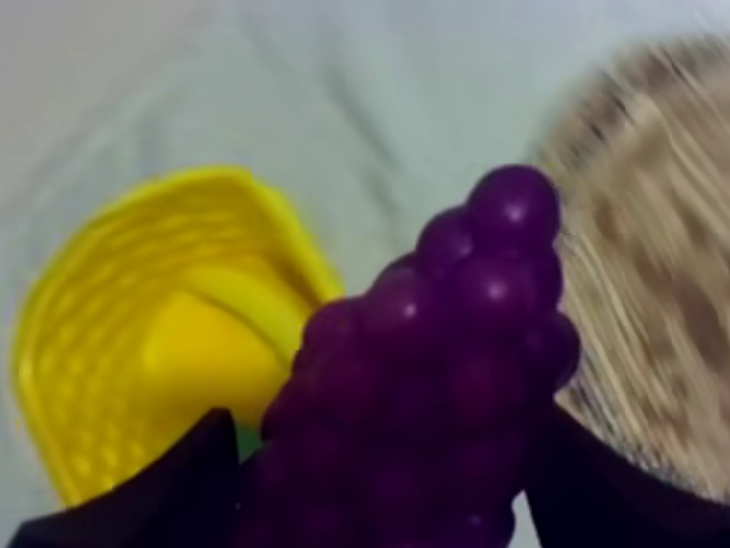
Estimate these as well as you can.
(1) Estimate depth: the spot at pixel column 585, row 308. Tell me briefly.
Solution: Somewhere near 32.1 cm.
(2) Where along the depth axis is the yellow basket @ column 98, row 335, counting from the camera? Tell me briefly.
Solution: Estimated at 30.5 cm.
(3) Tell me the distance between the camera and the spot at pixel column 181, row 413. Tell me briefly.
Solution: Roughly 33.9 cm.
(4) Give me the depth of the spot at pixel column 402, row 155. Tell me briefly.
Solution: It's 36.4 cm away.
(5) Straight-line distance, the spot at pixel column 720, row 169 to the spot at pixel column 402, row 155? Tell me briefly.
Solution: About 21.5 cm, straight-line.
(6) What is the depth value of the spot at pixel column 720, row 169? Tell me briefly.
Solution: 31.3 cm or so.
